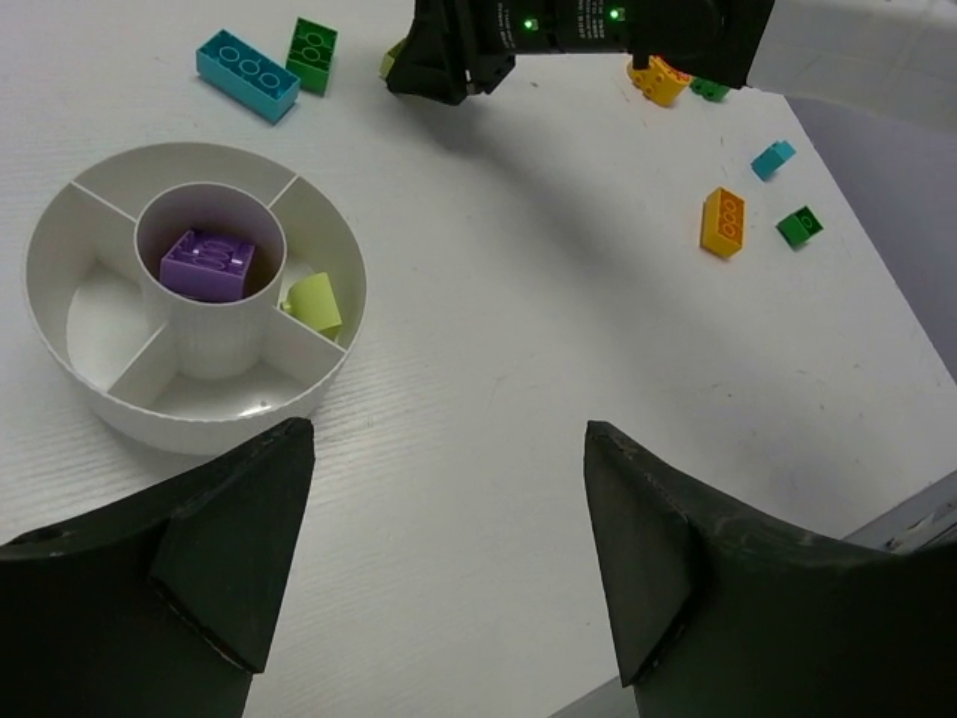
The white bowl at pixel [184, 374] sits 31.2 centimeters from the camera.
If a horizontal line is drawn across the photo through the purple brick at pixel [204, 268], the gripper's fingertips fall below it.
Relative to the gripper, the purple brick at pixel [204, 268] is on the left.
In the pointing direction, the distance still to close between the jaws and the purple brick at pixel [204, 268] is 9.7 centimeters.
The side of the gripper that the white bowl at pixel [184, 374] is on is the left.
